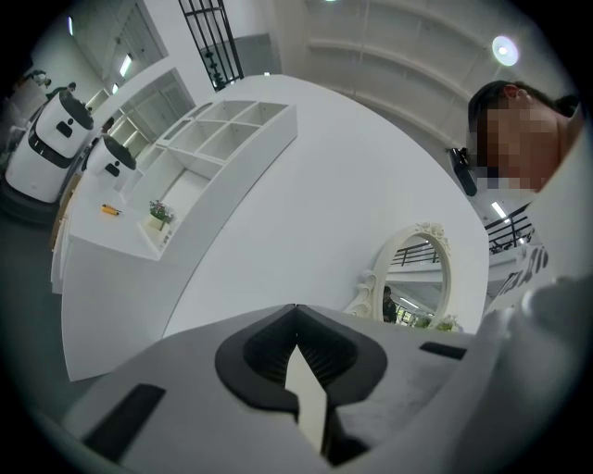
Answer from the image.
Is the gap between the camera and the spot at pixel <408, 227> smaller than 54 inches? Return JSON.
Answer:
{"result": true}
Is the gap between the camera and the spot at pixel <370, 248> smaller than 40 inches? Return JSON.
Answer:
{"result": true}
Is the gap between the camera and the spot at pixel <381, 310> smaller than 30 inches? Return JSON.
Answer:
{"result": true}
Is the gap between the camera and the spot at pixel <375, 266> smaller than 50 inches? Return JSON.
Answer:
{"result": true}
